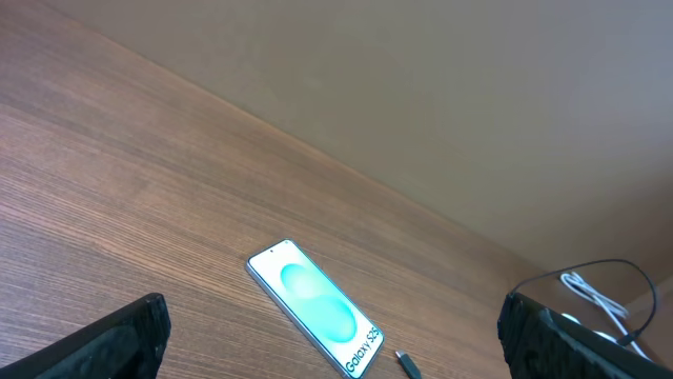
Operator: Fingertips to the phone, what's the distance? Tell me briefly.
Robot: Roughly 9.3in.
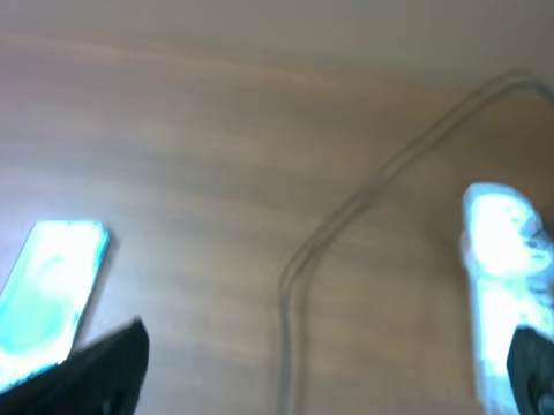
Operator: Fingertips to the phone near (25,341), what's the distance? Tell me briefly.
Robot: Roughly 13.0in.
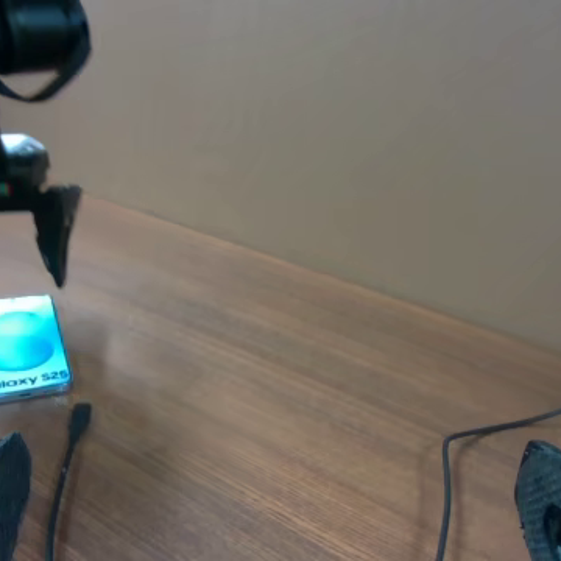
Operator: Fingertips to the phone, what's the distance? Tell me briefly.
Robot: Roughly 14.0in.
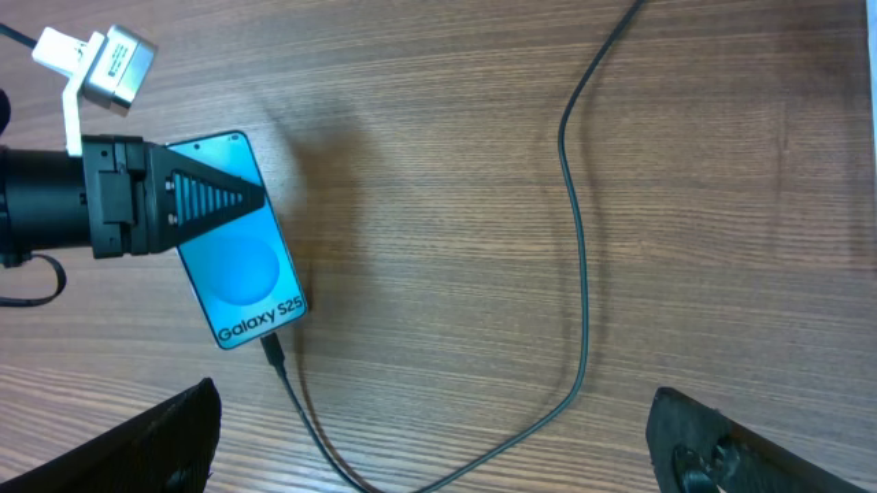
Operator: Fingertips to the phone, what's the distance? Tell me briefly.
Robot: Roughly 10.0in.
